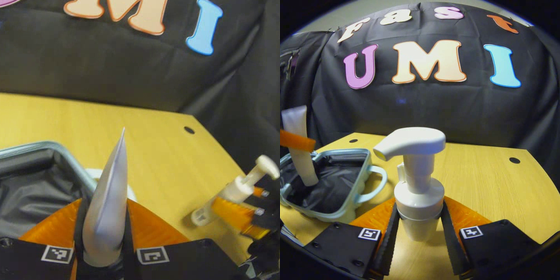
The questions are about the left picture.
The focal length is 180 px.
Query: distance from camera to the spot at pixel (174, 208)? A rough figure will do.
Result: 37 cm
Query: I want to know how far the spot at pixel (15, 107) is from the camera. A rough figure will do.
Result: 43 cm
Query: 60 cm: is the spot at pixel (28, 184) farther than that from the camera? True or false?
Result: false
